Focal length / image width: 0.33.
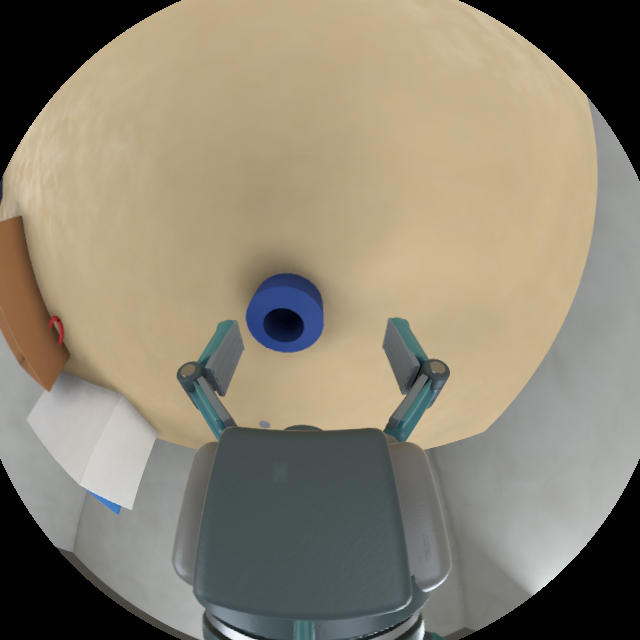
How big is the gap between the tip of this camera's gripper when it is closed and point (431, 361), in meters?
0.075

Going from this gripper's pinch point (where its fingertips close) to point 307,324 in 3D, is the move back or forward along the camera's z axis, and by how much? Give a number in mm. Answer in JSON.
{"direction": "forward", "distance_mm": 42}

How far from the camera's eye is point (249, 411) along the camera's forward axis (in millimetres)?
314

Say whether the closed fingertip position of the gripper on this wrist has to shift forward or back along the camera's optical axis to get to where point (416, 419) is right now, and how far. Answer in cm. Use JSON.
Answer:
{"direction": "back", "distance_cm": 6.1}

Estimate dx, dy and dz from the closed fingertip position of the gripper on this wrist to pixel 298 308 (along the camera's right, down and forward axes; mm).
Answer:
(-13, -18, 34)

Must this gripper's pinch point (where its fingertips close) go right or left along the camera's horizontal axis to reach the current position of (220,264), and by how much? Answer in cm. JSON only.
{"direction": "left", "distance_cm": 9.0}

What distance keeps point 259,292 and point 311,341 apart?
6.5cm

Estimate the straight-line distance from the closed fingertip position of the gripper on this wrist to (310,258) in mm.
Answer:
78

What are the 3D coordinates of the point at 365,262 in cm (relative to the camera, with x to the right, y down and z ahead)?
(4.1, -5.2, 18.3)

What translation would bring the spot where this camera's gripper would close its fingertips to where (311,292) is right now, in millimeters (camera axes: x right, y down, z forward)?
(-2, -32, 40)

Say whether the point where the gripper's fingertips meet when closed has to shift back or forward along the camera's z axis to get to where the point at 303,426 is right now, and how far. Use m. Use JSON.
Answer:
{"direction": "back", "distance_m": 0.099}

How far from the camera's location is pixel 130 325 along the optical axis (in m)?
0.216

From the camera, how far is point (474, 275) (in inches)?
7.39

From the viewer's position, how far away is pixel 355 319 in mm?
217

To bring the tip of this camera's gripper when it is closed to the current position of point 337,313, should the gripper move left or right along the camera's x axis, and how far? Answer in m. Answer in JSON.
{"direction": "right", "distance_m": 0.023}

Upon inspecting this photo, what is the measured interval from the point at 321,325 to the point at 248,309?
0.065m

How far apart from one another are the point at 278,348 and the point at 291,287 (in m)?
0.064

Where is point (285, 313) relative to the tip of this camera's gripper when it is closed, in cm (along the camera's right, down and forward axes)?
(-2.9, -1.5, 7.0)

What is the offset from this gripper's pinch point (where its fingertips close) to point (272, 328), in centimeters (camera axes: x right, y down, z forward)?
(-4.0, -0.1, 5.9)

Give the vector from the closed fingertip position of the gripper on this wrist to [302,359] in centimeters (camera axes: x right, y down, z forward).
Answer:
(-1.6, 3.8, 11.1)
